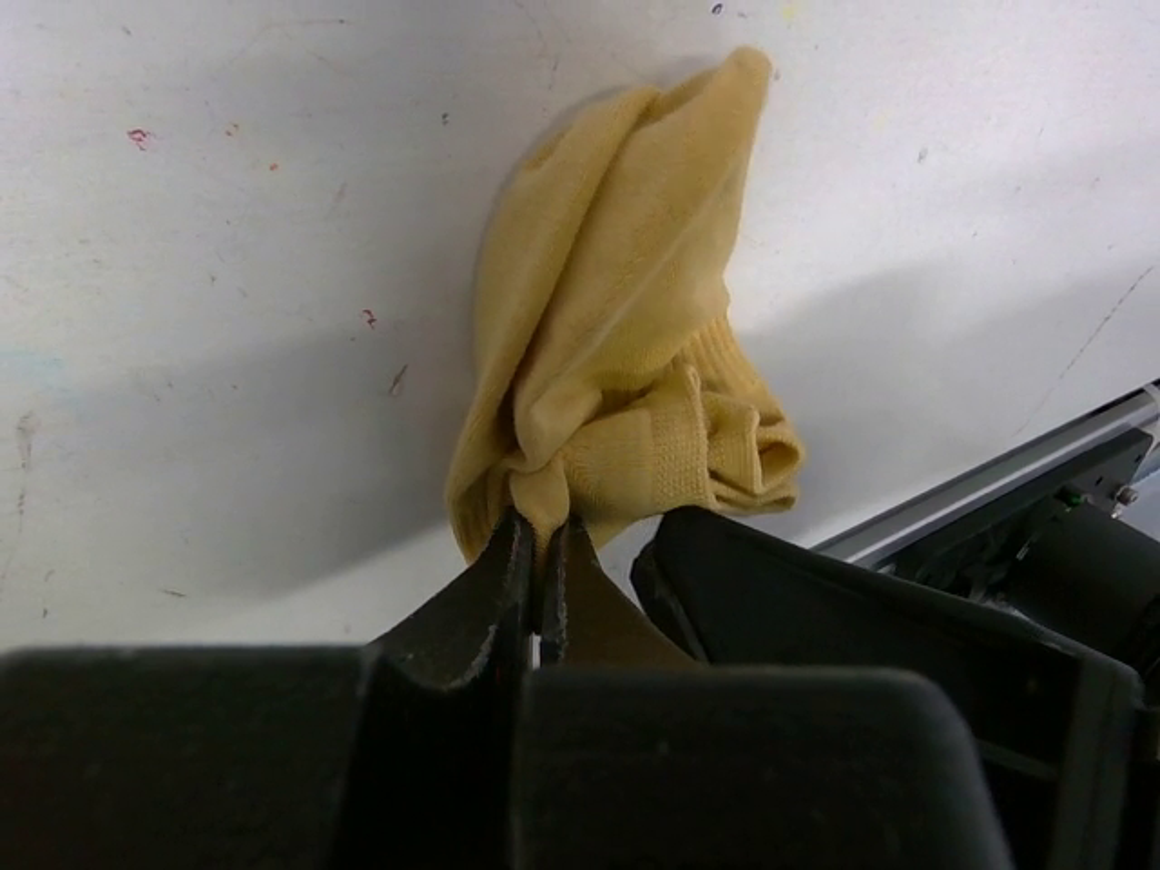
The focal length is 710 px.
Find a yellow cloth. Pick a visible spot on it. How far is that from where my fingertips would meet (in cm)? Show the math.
Where the fingertips would meet: pixel (549, 524), depth ≈ 14.9 cm
Yellow cloth: pixel (622, 408), depth ≈ 14.5 cm
Forward = object depth - fingertip depth = 14.5 - 14.9 = -0.4 cm
Right of the fingertips ≈ 1.5 cm
Down from the fingertips ≈ -2.4 cm
Straight-line distance = √(forward² + right² + down²) = √((-0.4)² + 1.5² + (-2.4)²) = 2.9 cm
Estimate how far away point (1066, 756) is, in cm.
11.7
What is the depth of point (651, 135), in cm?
11.8
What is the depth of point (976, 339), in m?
0.248
